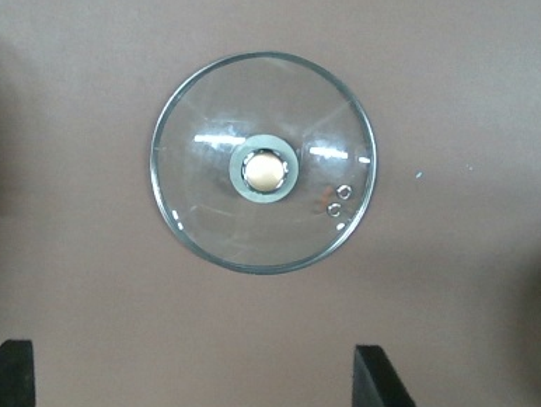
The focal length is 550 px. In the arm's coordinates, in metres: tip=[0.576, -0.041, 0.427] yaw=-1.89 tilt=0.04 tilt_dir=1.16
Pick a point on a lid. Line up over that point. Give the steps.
Lid: at (262, 156)
Going straight down, the gripper lands at: (235, 192)
Offset right in the picture ≈ 0.028 m
Offset up in the picture ≈ 0.042 m
Picture right, in the arm's axes = (cos(yaw), sin(yaw)) = (cos(-1.89), sin(-1.89)) = (-0.314, -0.949)
Picture up, in the arm's axes = (-sin(yaw), cos(yaw)) = (0.949, -0.314)
Move = offset right · picture right + offset up · picture up = 0.028 · (-0.314, -0.949) + 0.042 · (0.949, -0.314) = (0.031, -0.040) m
New position = tip + move = (0.576, -0.041) + (0.031, -0.040) = (0.607, -0.081) m
Length of the move = √(0.031² + (-0.040)²) = 0.051 m
Already lined up (within 0.02 m)? 0.051 ≥ 0.02, so no
